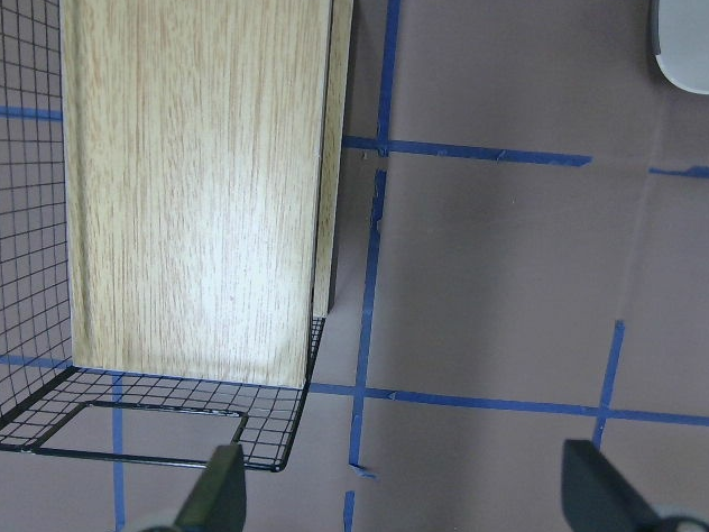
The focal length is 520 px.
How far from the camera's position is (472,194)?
1.538 feet

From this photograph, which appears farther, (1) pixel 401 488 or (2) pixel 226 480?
(1) pixel 401 488

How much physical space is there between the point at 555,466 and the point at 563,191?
0.278 m

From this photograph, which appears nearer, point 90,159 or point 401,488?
point 90,159

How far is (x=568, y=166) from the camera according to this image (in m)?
0.461

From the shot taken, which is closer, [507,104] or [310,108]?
[310,108]

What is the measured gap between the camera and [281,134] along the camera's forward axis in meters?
0.329

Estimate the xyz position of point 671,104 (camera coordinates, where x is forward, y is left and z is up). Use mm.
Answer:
(448, -274, 139)

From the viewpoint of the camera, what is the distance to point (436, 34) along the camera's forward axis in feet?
1.443

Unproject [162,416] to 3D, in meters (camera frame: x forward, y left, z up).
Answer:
(0.524, 0.193, -0.152)

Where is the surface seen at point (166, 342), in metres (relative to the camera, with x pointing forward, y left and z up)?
(0.347, 0.125, -0.051)

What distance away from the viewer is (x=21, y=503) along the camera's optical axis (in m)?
0.550

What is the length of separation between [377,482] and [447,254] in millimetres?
247

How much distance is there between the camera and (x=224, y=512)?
4.98 inches

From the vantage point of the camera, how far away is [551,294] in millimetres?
487

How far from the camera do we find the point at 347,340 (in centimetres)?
50.2

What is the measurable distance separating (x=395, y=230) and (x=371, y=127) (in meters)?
0.094

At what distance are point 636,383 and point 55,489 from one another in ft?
1.980

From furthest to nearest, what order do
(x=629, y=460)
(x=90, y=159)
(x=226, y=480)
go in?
(x=629, y=460), (x=90, y=159), (x=226, y=480)

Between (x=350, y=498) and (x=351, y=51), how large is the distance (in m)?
0.435

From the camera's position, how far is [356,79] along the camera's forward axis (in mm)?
448

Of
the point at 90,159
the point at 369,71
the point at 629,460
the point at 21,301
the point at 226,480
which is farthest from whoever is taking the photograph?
the point at 629,460

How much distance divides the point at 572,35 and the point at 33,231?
1.682 feet
